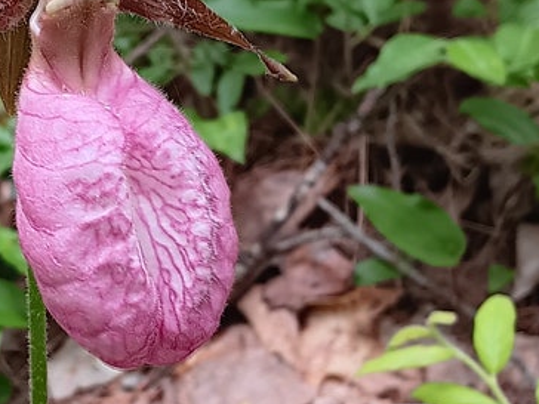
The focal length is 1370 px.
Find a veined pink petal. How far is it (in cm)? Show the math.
Pixel: (116, 197)
Edge pixels: (59, 11), (166, 363)
Apparent size = √((166 − 59)² + (363 − 11)²) = 368 px
Physical size ≈ 5.8 cm
Depth = focal length × physical size ÷ apparent size = 1370 × 5.8 ÷ 368 = 21.6 cm
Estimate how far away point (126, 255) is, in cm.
20.8
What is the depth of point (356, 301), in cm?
42.4
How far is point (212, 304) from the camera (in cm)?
21.4
